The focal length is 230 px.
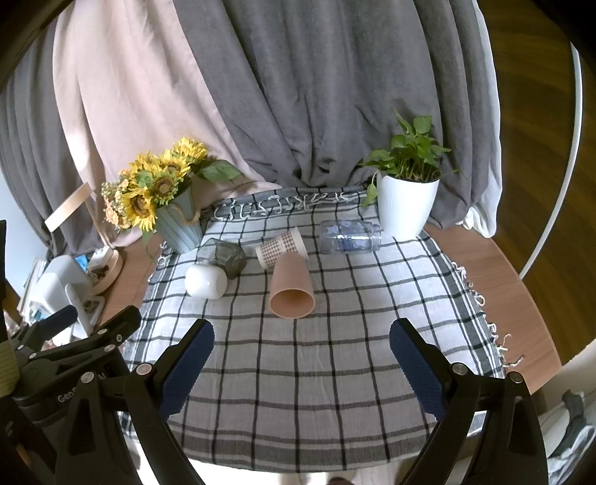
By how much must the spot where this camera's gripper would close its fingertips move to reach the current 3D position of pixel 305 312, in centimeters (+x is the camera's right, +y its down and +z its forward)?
(0.6, 5.6, 24.7)

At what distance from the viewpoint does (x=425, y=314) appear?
34.8cm

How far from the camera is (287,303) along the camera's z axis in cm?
38.7

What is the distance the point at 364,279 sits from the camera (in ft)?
1.39

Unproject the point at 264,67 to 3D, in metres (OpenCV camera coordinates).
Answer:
(-0.079, -0.405, 0.364)

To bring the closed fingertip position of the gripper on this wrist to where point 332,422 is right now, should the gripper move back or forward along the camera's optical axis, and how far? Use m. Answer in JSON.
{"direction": "forward", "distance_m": 0.120}

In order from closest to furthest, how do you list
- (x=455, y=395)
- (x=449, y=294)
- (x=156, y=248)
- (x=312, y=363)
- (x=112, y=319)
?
(x=455, y=395) < (x=112, y=319) < (x=312, y=363) < (x=449, y=294) < (x=156, y=248)

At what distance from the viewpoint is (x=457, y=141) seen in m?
0.36

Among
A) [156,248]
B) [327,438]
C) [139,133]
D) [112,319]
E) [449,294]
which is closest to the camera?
[112,319]

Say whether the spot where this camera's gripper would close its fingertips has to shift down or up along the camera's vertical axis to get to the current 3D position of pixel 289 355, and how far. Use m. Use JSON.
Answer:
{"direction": "down", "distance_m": 0.117}

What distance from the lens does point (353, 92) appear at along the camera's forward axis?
1.351ft

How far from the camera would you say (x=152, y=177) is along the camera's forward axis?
37.2 cm

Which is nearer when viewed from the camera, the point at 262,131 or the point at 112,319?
the point at 112,319

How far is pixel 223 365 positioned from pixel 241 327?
0.255 ft

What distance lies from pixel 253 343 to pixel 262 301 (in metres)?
0.09

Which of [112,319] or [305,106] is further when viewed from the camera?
[305,106]

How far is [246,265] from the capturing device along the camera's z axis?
48.8 centimetres

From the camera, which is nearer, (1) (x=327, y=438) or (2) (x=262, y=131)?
(1) (x=327, y=438)

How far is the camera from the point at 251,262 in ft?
1.62

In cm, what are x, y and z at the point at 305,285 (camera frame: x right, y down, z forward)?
(0.7, 4.4, 35.4)

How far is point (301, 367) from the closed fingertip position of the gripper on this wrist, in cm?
22.8

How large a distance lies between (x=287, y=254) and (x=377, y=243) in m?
0.18

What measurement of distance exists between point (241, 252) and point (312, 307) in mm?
191

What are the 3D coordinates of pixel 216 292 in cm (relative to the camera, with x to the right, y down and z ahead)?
(-15.7, 6.7, 40.3)

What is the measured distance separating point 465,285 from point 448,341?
131mm

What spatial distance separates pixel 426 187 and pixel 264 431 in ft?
1.62

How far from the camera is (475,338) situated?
0.29 m
